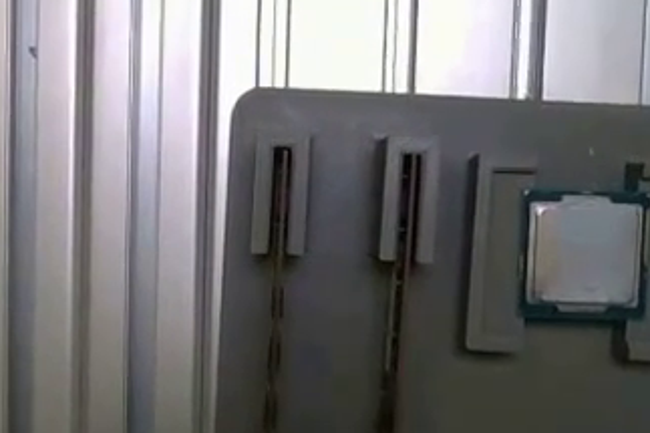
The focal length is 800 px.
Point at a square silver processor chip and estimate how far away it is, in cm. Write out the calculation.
Location: (586, 236)
Opposite edges: (583, 311), (587, 194)
Apparent size = √((587 - 583)² + (311 - 194)²) = 117 px
True size ≈ 3.4 cm
Distance from the camera = focal length × true size / apparent size = 800 × 3.4 / 117 = 23.2 cm
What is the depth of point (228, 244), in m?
0.245
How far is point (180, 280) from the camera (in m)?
0.253
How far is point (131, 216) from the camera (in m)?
0.253
